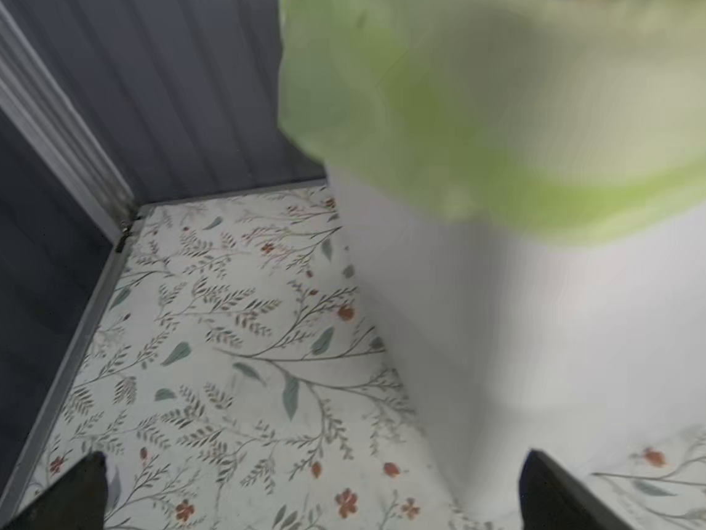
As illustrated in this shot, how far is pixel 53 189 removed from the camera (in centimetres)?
48.0

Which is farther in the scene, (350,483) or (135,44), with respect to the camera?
(135,44)

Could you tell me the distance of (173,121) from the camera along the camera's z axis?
1.599ft

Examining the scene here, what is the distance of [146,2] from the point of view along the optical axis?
0.384m

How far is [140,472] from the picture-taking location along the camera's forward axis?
13.53 inches

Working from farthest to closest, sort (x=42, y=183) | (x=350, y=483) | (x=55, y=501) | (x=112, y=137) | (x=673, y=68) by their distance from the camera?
(x=112, y=137) → (x=42, y=183) → (x=350, y=483) → (x=55, y=501) → (x=673, y=68)

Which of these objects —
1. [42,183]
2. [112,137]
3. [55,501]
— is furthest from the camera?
[112,137]

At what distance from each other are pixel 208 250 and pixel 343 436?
0.855 ft

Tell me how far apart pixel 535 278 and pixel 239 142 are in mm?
491

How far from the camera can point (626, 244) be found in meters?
0.075

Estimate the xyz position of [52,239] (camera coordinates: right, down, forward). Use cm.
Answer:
(-37.1, -2.9, 47.4)

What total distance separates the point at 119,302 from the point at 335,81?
1.502 ft

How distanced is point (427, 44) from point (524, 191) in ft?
0.085

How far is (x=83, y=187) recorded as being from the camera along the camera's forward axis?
51.8cm

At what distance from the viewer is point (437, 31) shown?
6.2 centimetres

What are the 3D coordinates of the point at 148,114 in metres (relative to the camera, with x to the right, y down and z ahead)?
(-0.253, -0.172, 0.478)

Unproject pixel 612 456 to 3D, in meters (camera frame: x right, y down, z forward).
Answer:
(0.156, 0.108, 0.277)

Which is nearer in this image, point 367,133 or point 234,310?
point 367,133

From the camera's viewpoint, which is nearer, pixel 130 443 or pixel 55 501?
pixel 55 501

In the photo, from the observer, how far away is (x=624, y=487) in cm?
29.9

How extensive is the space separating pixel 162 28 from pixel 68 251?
28.9 cm

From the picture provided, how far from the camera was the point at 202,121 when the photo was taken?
487 mm

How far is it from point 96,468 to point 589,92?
11.0 cm
